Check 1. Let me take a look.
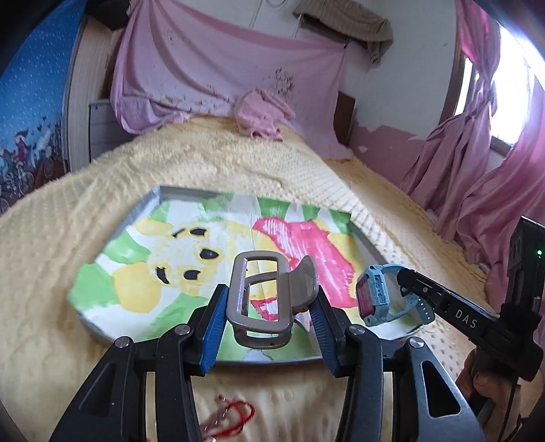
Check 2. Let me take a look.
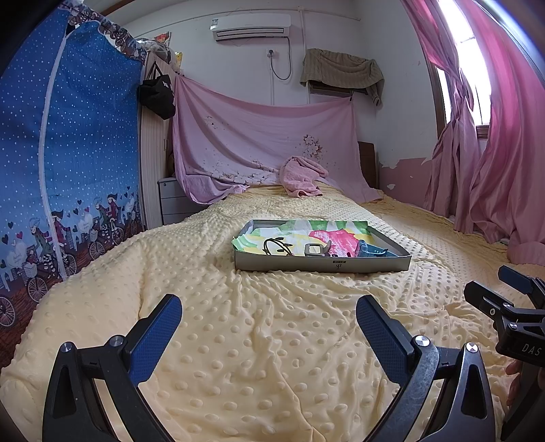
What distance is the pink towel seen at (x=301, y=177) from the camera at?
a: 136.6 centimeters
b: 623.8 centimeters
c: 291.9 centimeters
a

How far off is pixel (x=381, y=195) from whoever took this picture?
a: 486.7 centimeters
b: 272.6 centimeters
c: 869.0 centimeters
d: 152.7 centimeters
d

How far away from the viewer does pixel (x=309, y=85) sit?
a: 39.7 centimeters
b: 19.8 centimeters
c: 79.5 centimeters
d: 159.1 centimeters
d

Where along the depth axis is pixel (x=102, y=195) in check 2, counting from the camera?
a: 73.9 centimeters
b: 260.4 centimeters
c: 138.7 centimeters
a

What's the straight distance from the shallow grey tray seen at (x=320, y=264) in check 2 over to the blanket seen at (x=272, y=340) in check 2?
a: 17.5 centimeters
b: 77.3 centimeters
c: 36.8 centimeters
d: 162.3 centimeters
a

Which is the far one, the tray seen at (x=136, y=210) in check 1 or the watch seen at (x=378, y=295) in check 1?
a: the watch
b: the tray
b

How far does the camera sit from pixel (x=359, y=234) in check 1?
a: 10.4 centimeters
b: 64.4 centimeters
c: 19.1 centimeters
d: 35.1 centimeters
d

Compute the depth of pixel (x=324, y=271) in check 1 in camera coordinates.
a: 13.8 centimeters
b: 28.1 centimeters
b

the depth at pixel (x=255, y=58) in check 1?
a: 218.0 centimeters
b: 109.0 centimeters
b

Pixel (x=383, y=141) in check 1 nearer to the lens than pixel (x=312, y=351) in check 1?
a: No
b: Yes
a

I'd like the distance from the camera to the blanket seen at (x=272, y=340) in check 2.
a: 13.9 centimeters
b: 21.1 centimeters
b

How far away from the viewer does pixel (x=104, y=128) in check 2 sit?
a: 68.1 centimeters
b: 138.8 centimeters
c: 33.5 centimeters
a

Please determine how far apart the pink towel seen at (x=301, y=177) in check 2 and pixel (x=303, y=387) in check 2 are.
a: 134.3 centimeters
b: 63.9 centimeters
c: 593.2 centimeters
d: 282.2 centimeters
a

